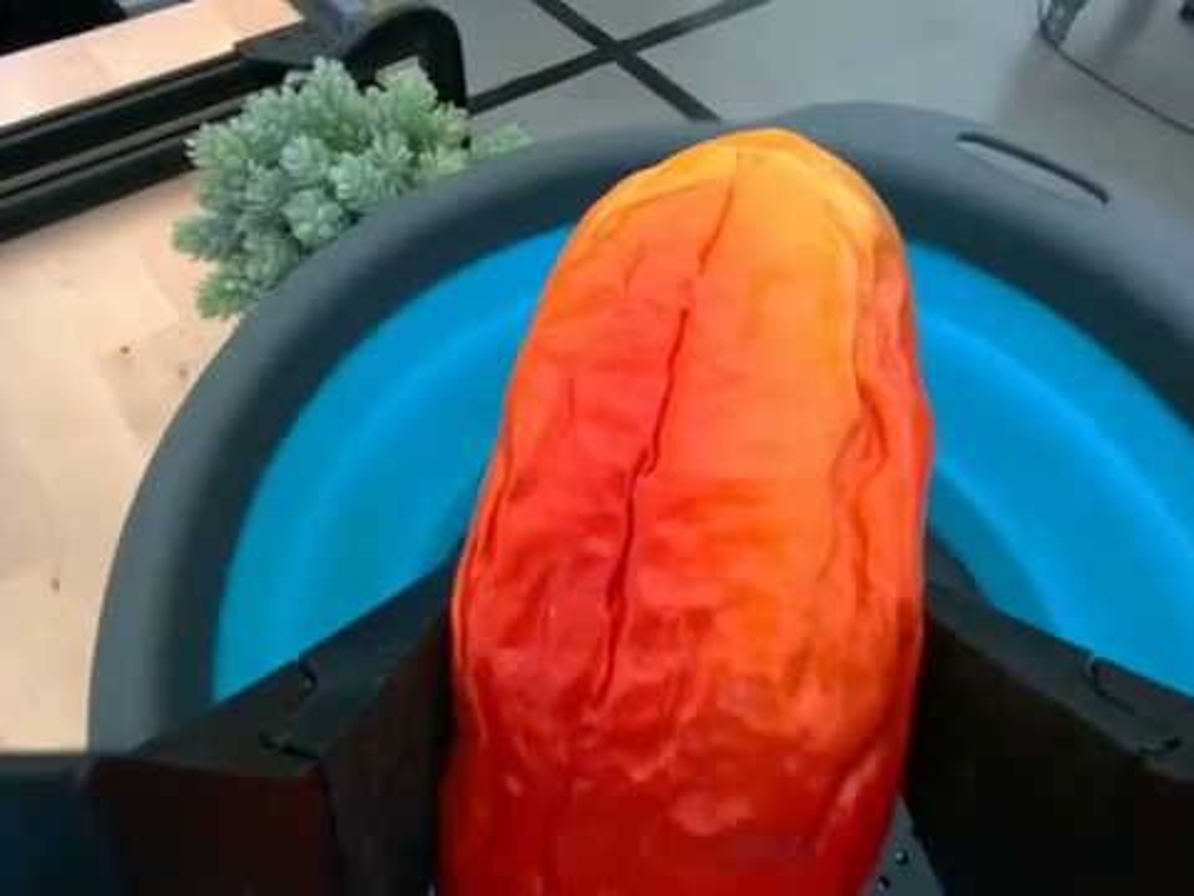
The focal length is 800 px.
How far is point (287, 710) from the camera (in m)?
0.064
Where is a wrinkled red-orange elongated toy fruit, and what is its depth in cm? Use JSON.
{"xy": [685, 611], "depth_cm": 7.4}
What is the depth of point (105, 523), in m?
0.355
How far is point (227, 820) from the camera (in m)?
0.045
